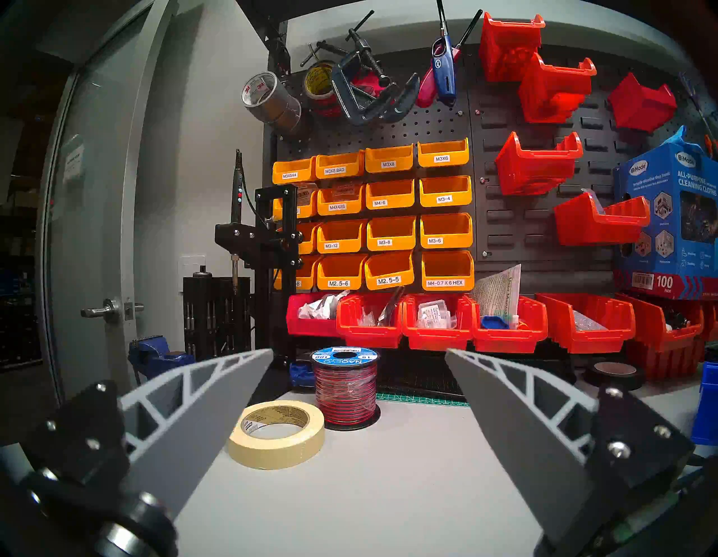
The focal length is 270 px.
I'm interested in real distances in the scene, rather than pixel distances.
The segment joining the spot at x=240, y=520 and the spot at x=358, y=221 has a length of 494 millimeters.
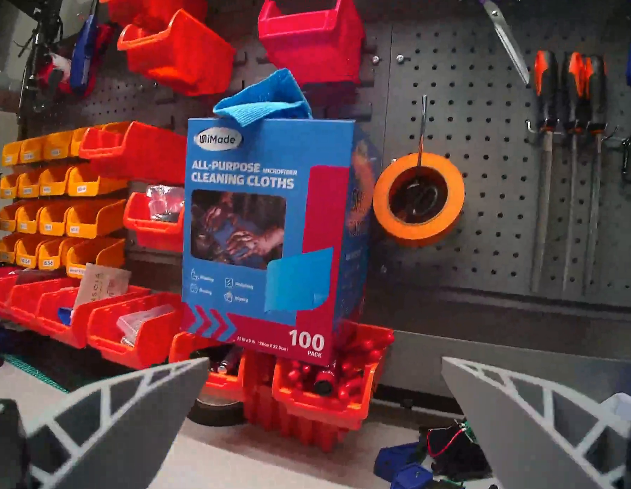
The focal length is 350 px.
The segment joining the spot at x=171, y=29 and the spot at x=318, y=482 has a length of 588 millimeters.
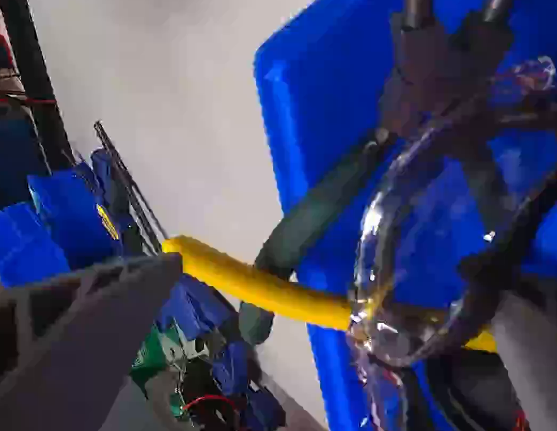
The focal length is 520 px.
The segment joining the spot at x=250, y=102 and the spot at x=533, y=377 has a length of 241 millimeters.
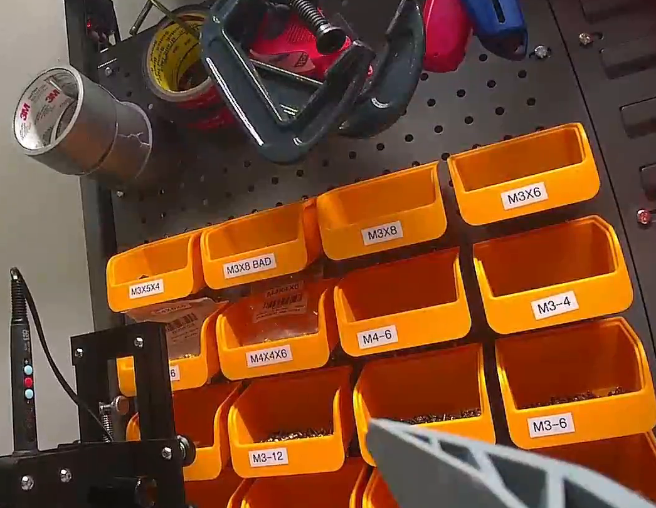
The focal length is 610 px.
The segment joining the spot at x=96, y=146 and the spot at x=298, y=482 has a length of 333 millimeters.
